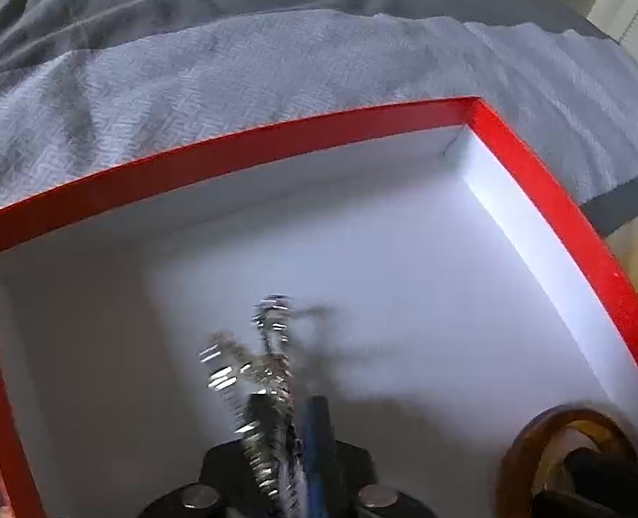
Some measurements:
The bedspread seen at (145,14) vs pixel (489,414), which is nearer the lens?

pixel (489,414)

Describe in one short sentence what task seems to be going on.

A gripper seems to be moving a shiny silver item into or out of an open box.

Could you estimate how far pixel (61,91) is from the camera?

18.1cm

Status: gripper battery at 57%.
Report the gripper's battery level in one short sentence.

The gripper battery is at 57%.

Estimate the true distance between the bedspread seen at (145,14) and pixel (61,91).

8.6cm

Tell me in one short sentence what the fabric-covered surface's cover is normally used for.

A cover like that is normally used to protect a bed and keep someone warm.

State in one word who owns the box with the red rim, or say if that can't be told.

Unknown

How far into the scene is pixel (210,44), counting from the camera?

22.2cm

